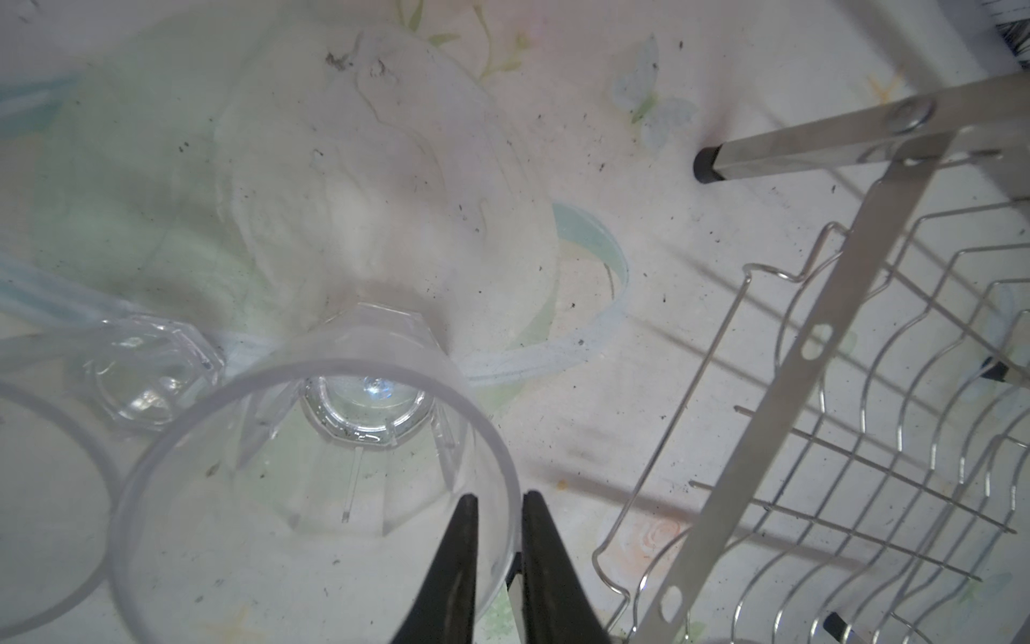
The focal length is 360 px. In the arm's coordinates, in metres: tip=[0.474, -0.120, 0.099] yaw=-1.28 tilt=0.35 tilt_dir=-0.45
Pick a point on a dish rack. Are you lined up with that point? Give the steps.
Dish rack: at (853, 524)
Where the gripper would land: (499, 519)
Error right in the picture ≈ 0.306 m
Error up in the picture ≈ -0.142 m
Picture right, in the arm's axes = (cos(yaw), sin(yaw)) = (cos(-1.28), sin(-1.28)) = (0.287, -0.958)
Picture up, in the arm's axes = (-sin(yaw), cos(yaw)) = (0.958, 0.287)
Move = error right × picture right + error up × picture up = 0.306 × (0.287, -0.958) + (-0.142) × (0.958, 0.287) = (-0.048, -0.334) m
Target = tip + move = (0.474, -0.120) + (-0.048, -0.334) = (0.426, -0.454) m
Length of the move = √((-0.048)² + (-0.334)²) = 0.337 m
Lined up (within 0.02 m)? 0.337 ≥ 0.02, so no
